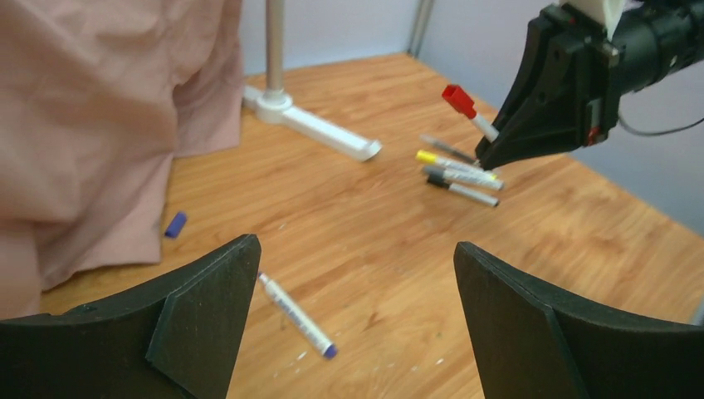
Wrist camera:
Is the point at column 129, row 218 farther from the camera than the point at column 554, row 32, or is it the other way around?
Answer:
The point at column 129, row 218.
Looking at this photo, what's the depth of the point at column 636, row 283 in mm?
Answer:
It's about 439mm away.
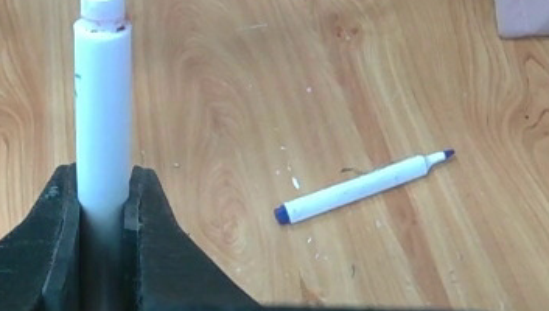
Looking at this photo, what's the depth of the point at column 48, row 192 in mm?
Answer:
It's about 119mm away.
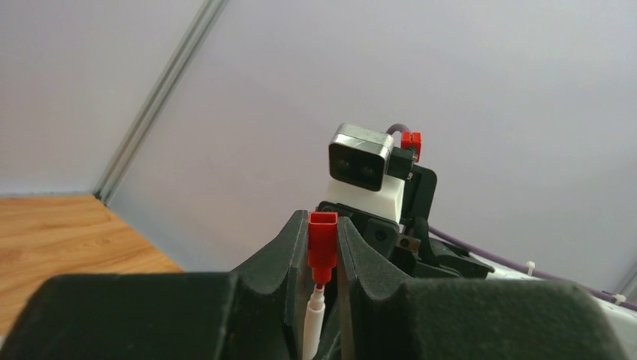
Looking at this photo, what's the depth of the point at column 365, row 121 in mm?
Answer:
It's about 682mm away.
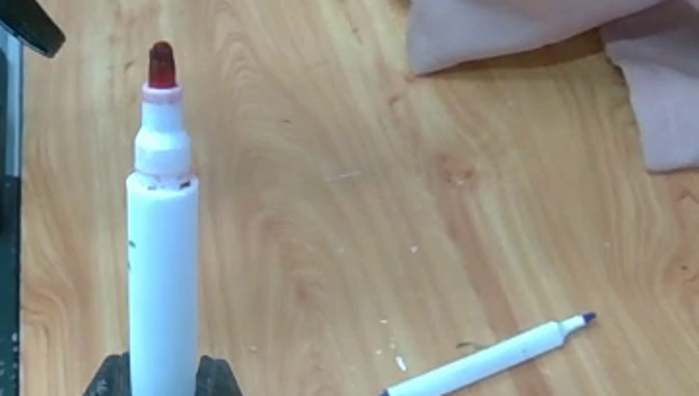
Looking at this photo, what's the depth of the point at column 232, row 10 in mm?
Answer:
It's about 633mm away.
